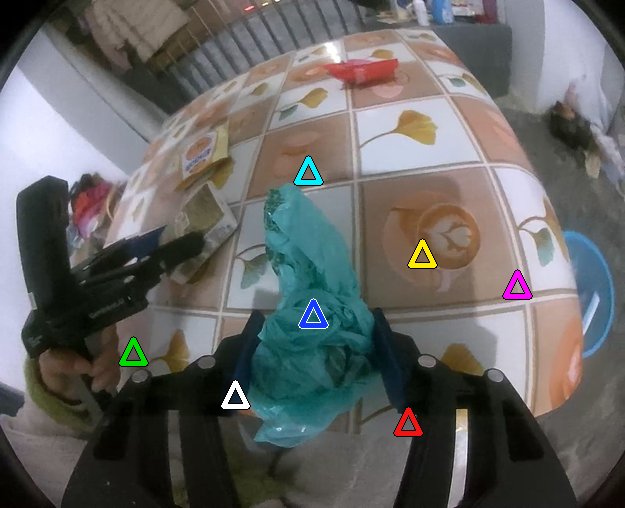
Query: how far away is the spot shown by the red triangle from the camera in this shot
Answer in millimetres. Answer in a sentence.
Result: Along the camera's viewing axis, the spot shown by the red triangle is 100 millimetres out.
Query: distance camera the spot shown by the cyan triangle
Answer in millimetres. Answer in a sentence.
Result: By my estimate, the spot shown by the cyan triangle is 195 millimetres from the camera.
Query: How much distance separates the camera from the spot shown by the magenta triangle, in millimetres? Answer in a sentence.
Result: The camera is separated from the spot shown by the magenta triangle by 104 millimetres.
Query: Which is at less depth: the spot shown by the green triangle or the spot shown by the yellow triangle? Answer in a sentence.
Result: Comparing how far the spot shown by the green triangle and the spot shown by the yellow triangle are from the camera, the nearer is the spot shown by the yellow triangle.
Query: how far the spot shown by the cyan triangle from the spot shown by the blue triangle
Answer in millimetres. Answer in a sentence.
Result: The distance from the spot shown by the cyan triangle to the spot shown by the blue triangle is 138 millimetres.
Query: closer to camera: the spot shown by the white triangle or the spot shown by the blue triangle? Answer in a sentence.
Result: Of the spot shown by the white triangle and the spot shown by the blue triangle, the shallower in depth is the spot shown by the white triangle.
